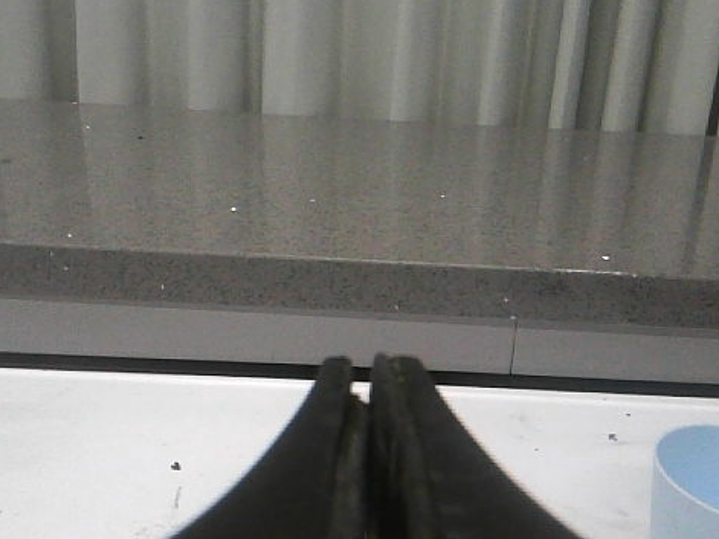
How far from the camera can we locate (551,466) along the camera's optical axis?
0.471m

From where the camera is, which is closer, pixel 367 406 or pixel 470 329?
pixel 367 406

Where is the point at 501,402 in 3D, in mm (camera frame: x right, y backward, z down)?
(102, -541, 95)

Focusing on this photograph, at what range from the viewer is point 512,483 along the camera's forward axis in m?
0.083

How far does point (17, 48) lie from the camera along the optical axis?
100.8 cm

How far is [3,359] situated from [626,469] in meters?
0.446

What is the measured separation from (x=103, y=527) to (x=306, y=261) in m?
0.212

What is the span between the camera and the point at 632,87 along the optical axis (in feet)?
3.239

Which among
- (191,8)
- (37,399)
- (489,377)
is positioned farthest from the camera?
(191,8)

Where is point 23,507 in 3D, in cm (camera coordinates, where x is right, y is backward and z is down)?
(-18.1, -41.7, 12.8)

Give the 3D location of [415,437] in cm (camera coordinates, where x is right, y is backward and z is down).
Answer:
(0.7, -9.2, 2.0)

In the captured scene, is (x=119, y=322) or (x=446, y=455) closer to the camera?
(x=446, y=455)

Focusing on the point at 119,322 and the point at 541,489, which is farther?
the point at 119,322

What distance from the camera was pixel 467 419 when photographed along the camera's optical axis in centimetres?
52.0

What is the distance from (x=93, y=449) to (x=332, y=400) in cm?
40.6

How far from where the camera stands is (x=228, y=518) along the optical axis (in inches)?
2.94

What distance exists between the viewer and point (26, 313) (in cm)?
55.3

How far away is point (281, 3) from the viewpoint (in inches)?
37.47

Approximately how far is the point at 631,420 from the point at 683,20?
0.649 m

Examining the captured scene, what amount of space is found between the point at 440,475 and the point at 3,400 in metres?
0.508

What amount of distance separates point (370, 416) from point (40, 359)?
0.514 metres

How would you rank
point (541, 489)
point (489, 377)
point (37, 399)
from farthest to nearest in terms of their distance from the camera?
point (489, 377), point (37, 399), point (541, 489)

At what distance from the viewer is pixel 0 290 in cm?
54.6
